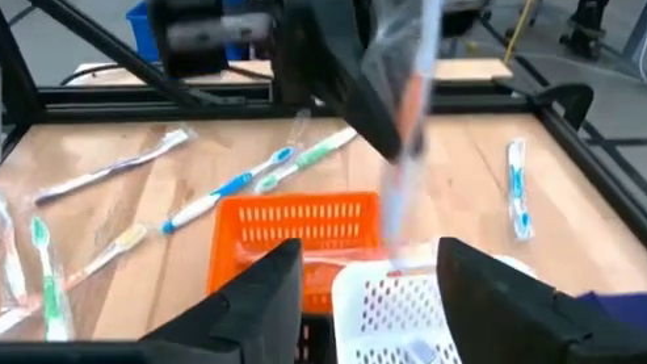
Q1. I need the approach-axis distance from the fingertips to the orange bin @ (330, 218). In centimetres, please. Tell me briefly.
A1. Looks like 27.9 cm.

Q2. In which lateral direction, left or right, does the green toothbrush @ (58, 330) sit relative to the gripper? Tell me briefly.
A2. Easy: left.

Q3. From the gripper's perspective, how far above or below its aim is the green toothbrush @ (58, 330), in centimetres? Tell me briefly.
A3. 17.5 cm down.

Q4. What's the approach distance from the fingertips to the green toothbrush @ (58, 330), in centimetres? Answer in a sentence.
A4. I'd say 17.7 cm.

